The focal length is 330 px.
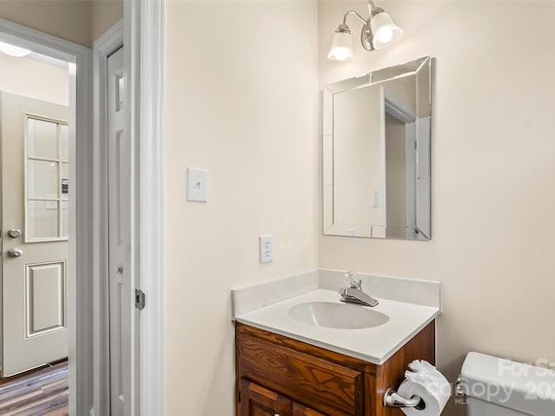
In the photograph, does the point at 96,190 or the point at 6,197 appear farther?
the point at 6,197

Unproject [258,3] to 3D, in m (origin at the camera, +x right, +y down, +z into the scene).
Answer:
(-0.07, -0.82, 1.34)

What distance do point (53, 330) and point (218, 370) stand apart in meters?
2.10

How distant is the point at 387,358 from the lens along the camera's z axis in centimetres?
89

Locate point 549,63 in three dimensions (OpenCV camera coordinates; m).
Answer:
(0.89, -0.47, 1.07)

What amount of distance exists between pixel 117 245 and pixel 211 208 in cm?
84

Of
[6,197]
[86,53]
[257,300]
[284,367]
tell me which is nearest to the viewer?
[284,367]

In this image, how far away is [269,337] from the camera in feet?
3.62

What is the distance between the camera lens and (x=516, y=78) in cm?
113

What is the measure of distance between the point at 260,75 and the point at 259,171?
39 centimetres

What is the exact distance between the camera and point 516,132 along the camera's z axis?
113cm

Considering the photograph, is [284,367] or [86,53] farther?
[86,53]

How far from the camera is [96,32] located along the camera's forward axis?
5.95 ft

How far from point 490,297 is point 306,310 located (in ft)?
2.23

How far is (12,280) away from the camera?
241cm

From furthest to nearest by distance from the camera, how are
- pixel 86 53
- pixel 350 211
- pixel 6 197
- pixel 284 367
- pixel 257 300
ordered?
pixel 6 197 > pixel 86 53 > pixel 350 211 > pixel 257 300 > pixel 284 367

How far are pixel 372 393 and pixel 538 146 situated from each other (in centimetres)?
95

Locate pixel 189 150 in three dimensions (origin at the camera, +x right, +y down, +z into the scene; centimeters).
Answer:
(-28, -19, 109)

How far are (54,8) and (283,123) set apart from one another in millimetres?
1342

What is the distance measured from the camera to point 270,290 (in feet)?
4.41

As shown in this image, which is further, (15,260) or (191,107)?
(15,260)

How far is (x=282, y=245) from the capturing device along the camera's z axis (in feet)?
4.72

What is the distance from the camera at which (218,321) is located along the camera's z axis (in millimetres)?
1169
